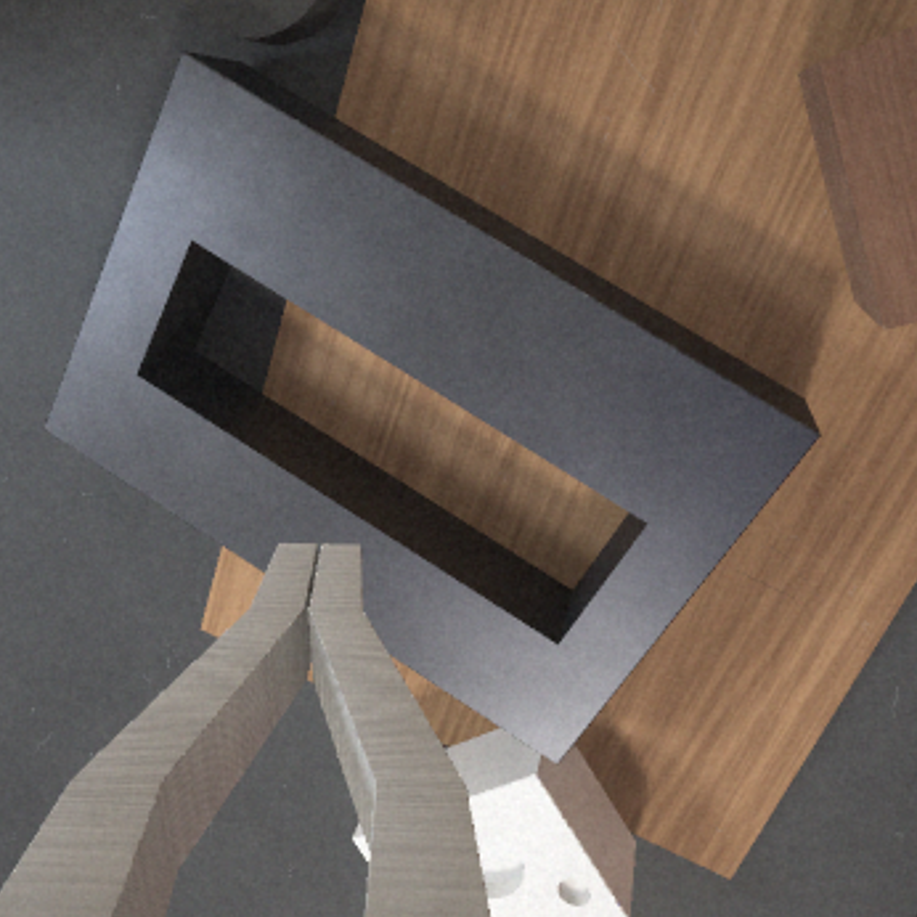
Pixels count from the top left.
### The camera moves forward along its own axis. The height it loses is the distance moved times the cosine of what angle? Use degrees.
24°

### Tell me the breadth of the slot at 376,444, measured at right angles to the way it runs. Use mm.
48 mm

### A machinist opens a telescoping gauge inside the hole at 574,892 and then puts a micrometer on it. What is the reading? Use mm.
11 mm

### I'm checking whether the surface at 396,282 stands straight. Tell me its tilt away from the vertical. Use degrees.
90°

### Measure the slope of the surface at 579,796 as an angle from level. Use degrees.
90°

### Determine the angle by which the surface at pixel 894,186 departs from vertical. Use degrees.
90°

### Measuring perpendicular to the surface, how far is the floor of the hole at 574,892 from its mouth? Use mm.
4 mm

